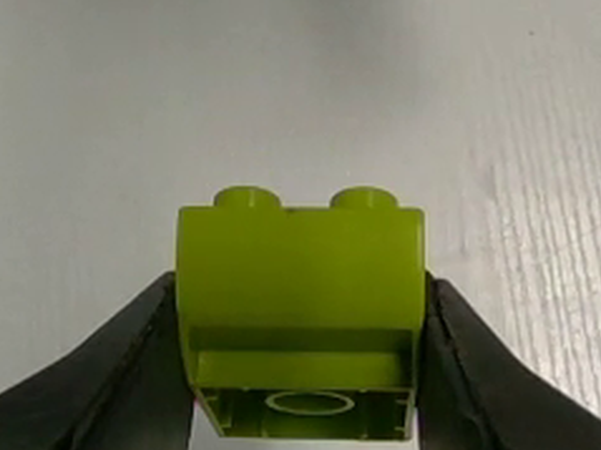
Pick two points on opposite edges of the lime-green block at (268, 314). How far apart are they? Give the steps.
True size: about 3.1 cm
Edges: (179, 314), (423, 314)
Apparent size = 423 - 179 = 244 px
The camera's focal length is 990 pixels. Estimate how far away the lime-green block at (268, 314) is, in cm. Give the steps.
Distance = focal length * true size / apparent size = 990 * 3.1 / 244 = 12.6 cm
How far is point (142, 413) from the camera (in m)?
0.105
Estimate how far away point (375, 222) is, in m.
0.126
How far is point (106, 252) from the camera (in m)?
0.327
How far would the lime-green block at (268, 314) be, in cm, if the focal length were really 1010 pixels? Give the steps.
Distance = focal length * true size / apparent size = 1010 * 3.1 / 244 = 12.8 cm
